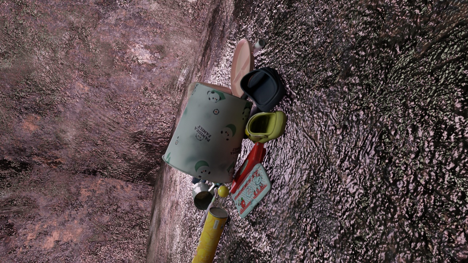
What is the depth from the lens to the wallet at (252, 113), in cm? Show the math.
Opposite edges: (259, 108), (243, 138)
True span across the view ≈ 11.1 cm
Span in the image = sqrt((259 - 243)^2 + (138 - 108)^2) = 34 px
Focal length ≈ 340 px
Depth = focal length * true span / span in the image = 340 * 11.1 / 34 = 111.0 cm
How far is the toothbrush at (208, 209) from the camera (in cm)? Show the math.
Opposite edges: (217, 188), (200, 227)
True span across the view ≈ 16.9 cm
Span in the image = sqrt((217 - 200)^2 + (227 - 188)^2) = 43 px
Depth = focal length * true span / span in the image = 340 * 16.9 / 43 = 133.6 cm
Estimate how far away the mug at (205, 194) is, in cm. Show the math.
Opposite edges: (213, 184), (202, 210)
True span across the view ≈ 11.7 cm
Span in the image = sqrt((213 - 202)^2 + (210 - 184)^2) = 28 px
Depth = focal length * true span / span in the image = 340 * 11.7 / 28 = 142.1 cm
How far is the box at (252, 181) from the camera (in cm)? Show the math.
Opposite edges: (258, 142), (241, 218)
True span across the view ≈ 22.3 cm
Span in the image = sqrt((258 - 241)^2 + (218 - 142)^2) = 78 px
Depth = focal length * true span / span in the image = 340 * 22.3 / 78 = 97.2 cm
